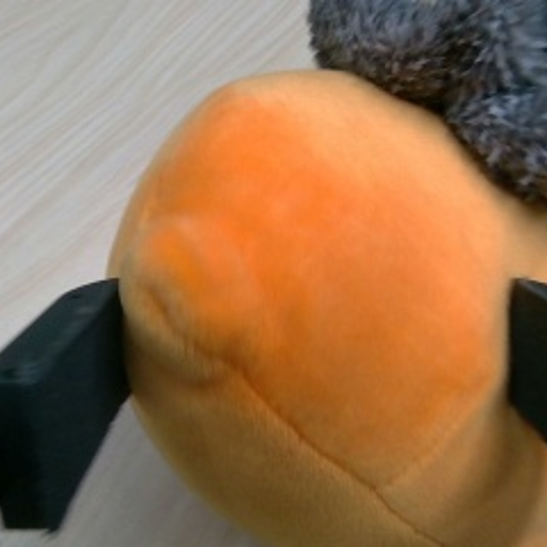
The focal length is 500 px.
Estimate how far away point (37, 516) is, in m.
0.065
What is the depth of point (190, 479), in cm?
9.0
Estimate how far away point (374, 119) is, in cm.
10.7
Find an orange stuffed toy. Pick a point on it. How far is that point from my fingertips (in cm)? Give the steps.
Where the fingertips would meet: pixel (313, 306), depth ≈ 11.4 cm
Orange stuffed toy: pixel (327, 247), depth ≈ 8.0 cm
Ahead = object depth − fingertip depth = 8.0 − 11.4 = -3.4 cm
Right of the fingertips ≈ -0.1 cm
Down from the fingertips ≈ -1.2 cm
Straight-line distance = √(ahead² + right² + down²) = √((-3.4)² + (-0.1)² + (-1.2)²) = 3.6 cm
